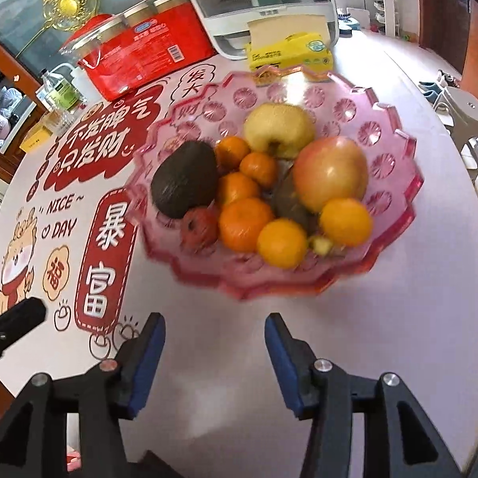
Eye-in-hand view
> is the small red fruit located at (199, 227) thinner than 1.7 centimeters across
Nope
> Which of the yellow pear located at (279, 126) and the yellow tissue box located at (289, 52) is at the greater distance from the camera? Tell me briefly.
The yellow tissue box is farther.
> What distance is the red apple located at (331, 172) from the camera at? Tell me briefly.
Maybe 14.8 centimeters.
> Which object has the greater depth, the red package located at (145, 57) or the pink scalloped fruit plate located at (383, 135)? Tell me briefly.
The red package is deeper.
